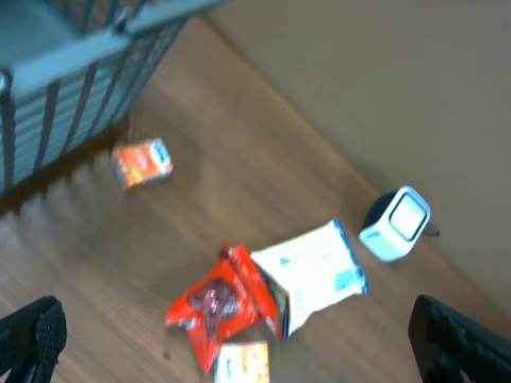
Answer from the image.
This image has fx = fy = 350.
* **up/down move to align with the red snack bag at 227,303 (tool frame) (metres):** down: 0.257
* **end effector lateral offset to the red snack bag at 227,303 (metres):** left: 0.014
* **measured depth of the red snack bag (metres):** 0.451
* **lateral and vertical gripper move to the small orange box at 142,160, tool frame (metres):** left: 0.135, down: 0.101
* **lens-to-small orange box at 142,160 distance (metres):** 0.487
